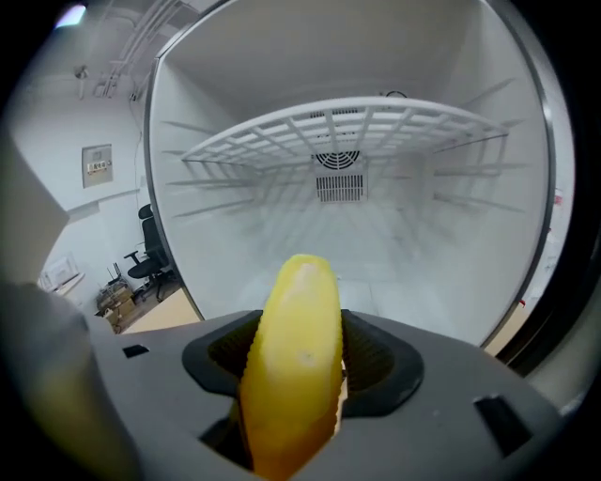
[request] For this image, determine the depth of the corn at pixel (x=297, y=348). I need it in inches. Format: JSON
[reply] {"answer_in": 3.1}
[request] Can you see whether the point at (x=190, y=190) or the point at (x=276, y=148) is farther from the camera? Format: JSON
[reply] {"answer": "point at (x=276, y=148)"}
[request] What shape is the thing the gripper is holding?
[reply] It is long and narrow with a rounded end.
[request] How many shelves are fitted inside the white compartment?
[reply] There is one shelf.
[request] Which is farther out, the point at (x=303, y=365) or the point at (x=206, y=278)? Format: JSON
[reply] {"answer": "point at (x=206, y=278)"}
[request] the depth at the point at (x=367, y=128) (inches)? Format: JSON
[reply] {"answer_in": 4.6}
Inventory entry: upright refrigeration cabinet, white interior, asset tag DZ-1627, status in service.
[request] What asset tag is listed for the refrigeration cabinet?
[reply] DZ-1627
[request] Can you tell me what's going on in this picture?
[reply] A gripper holds a yellow item that looks like corn in front of an open, mostly empty white fridge or freezer, with an office chair in the room behind.
